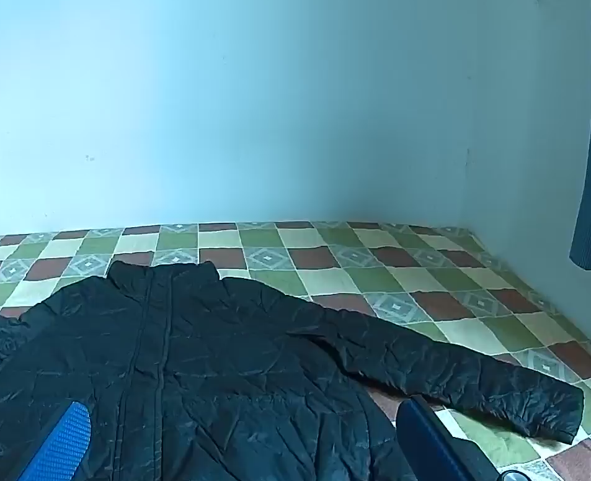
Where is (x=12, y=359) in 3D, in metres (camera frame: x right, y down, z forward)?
(-0.382, 0.150, 0.391)

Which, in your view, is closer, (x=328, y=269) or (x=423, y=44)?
(x=328, y=269)

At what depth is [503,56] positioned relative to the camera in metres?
0.90

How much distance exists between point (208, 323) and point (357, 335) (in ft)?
0.71

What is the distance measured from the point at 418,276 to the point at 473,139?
585mm

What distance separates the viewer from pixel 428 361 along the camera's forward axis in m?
0.48

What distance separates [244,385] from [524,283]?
0.81 m

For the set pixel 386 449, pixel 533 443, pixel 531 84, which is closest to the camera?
pixel 386 449

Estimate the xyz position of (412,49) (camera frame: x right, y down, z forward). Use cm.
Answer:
(35.6, -56.8, 98.5)

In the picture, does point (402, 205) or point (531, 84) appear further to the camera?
point (402, 205)

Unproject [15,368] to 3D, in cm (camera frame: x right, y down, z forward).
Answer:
(-36.0, 15.6, 37.1)

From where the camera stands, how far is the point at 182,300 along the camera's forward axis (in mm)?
604

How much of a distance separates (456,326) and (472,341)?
1.93 inches

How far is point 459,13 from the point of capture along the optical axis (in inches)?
37.95

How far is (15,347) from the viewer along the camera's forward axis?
41.9cm

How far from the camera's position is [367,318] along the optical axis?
0.59 metres

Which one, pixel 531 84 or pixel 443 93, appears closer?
pixel 531 84

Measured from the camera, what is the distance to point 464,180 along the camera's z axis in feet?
3.80

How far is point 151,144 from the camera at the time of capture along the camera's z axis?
0.94 m

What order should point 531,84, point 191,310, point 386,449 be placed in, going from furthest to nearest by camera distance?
point 531,84
point 191,310
point 386,449

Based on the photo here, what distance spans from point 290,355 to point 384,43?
35.82 inches

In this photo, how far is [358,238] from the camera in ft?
3.31

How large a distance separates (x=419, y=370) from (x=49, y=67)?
42.93 inches
